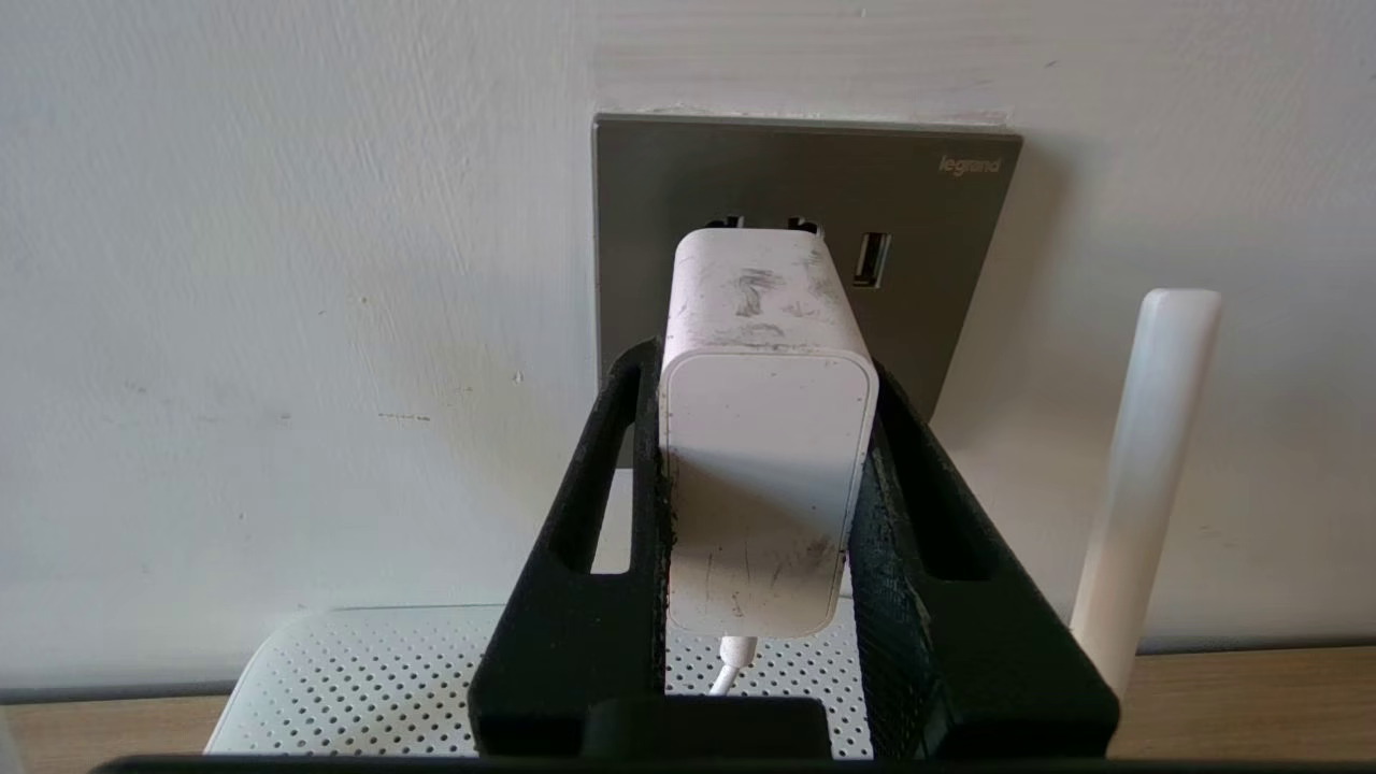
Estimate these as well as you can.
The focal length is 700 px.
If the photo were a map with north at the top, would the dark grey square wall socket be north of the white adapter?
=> Yes.
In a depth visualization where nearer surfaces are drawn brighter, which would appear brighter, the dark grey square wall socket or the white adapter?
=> The white adapter.
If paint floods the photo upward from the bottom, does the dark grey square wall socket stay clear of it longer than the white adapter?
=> Yes.
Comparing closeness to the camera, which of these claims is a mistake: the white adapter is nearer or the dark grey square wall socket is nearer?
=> The dark grey square wall socket is nearer.
